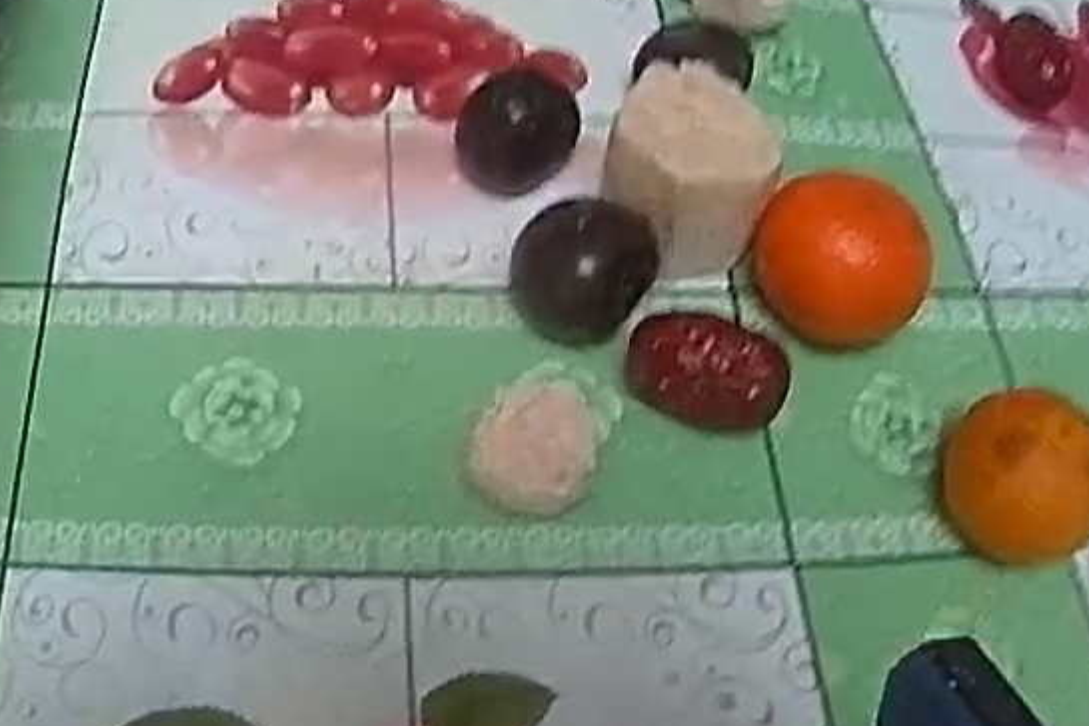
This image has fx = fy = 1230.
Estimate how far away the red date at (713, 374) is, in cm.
22.2
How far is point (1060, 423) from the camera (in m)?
0.19
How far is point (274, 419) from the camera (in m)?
0.22
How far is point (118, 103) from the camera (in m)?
0.26
